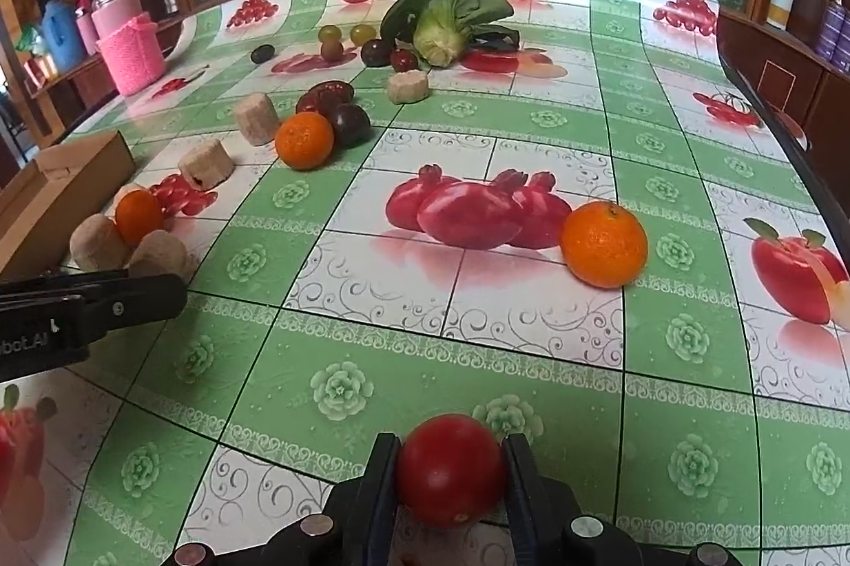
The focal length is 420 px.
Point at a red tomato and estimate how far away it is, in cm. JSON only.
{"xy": [451, 469], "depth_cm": 9.8}
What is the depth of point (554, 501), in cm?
8.8
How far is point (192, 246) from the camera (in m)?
0.188
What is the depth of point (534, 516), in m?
0.080
